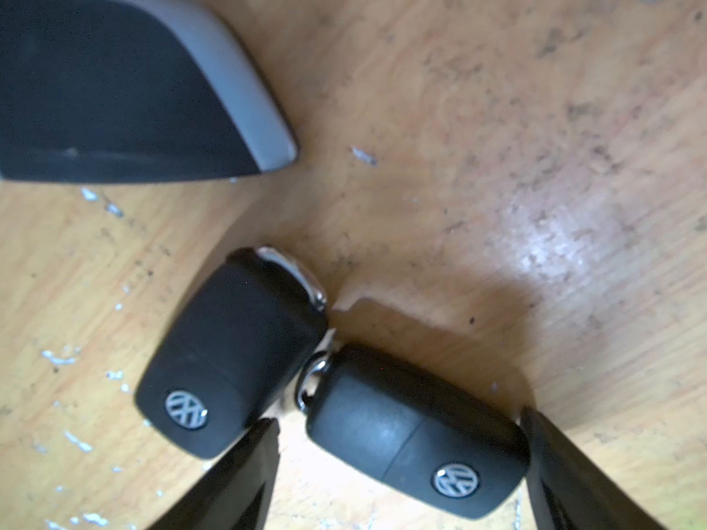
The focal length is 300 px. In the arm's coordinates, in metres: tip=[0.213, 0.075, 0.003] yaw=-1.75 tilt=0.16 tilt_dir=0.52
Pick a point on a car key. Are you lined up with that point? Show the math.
Car key: at (415, 436)
Going straight down, the gripper lands at: (394, 431)
Error right in the picture ≈ 0.007 m
Error up in the picture ≈ 0.013 m
Picture right, in the arm's axes = (cos(yaw), sin(yaw)) = (cos(-1.75), sin(-1.75)) = (-0.178, -0.984)
Picture up, in the arm's axes = (-sin(yaw), cos(yaw)) = (0.984, -0.178)
Move = error right * picture right + error up * picture up = 0.007 * (-0.178, -0.984) + 0.013 * (0.984, -0.178) = (0.012, -0.009) m
Goal = tip + move = (0.213, 0.075) + (0.012, -0.009) = (0.225, 0.066) m
Distance to move = sqrt(0.012^2 + (-0.009)^2) = 0.015 m
Lined up (within 0.02 m)? 0.015 < 0.02, so yes
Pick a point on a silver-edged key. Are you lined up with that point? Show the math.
Silver-edged key: at (114, 92)
Going straight down, the gripper lands at: (394, 431)
Error right in the picture ≈ -0.055 m
Error up in the picture ≈ 0.089 m
Picture right, in the arm's axes = (cos(yaw), sin(yaw)) = (cos(-1.75), sin(-1.75)) = (-0.178, -0.984)
Picture up, in the arm's axes = (-sin(yaw), cos(yaw)) = (0.984, -0.178)
Move = error right * picture right + error up * picture up = -0.055 * (-0.178, -0.984) + 0.089 * (0.984, -0.178) = (0.097, 0.038) m
Goal = tip + move = (0.213, 0.075) + (0.097, 0.038) = (0.310, 0.113) m
Distance to move = sqrt(0.097^2 + 0.038^2) = 0.104 m
Lined up (within 0.02 m)? 0.104 >= 0.02, so no
